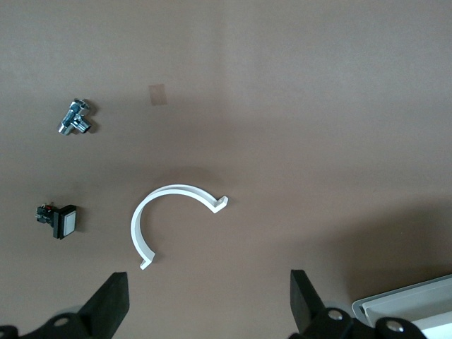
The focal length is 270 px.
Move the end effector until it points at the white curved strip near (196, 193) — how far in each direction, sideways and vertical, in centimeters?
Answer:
4.0 cm left, 0.4 cm up
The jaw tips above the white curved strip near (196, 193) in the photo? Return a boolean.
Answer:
false
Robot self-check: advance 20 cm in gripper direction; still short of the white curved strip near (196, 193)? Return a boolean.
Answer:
true
